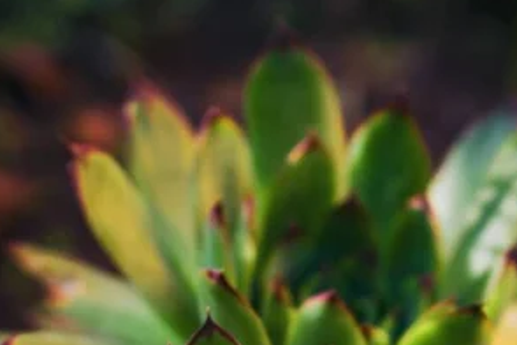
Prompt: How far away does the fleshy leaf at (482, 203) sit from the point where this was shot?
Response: Maybe 43.4 centimetres.

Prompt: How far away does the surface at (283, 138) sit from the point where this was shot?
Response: Maybe 44.4 centimetres.

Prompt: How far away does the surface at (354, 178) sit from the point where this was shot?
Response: Maybe 43.8 centimetres.

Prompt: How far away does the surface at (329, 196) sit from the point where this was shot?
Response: Maybe 42.5 centimetres.

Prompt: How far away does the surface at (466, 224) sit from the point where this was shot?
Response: Maybe 43.6 centimetres.

